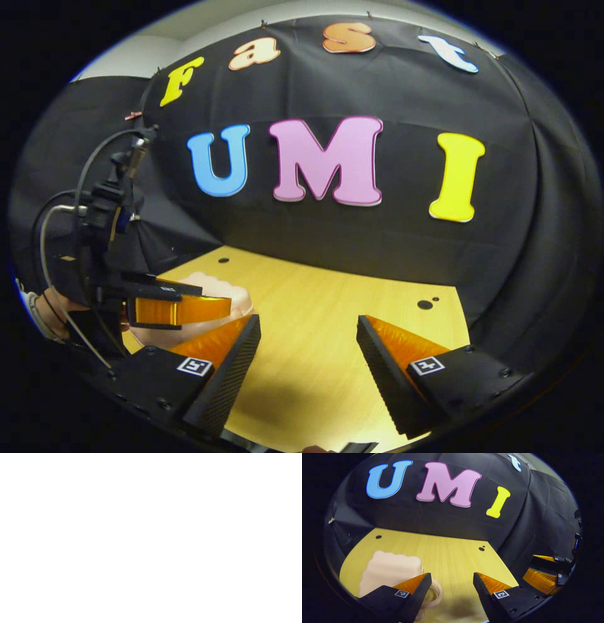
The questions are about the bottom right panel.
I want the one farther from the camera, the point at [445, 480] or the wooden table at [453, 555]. the wooden table at [453, 555]
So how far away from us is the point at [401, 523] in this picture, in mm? 575 millimetres
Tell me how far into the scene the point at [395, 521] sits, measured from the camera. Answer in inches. 21.6 inches
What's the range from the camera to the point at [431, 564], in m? 0.462 metres
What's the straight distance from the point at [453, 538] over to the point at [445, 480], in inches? 20.5 inches
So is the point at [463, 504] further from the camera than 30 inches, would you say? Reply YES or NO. NO
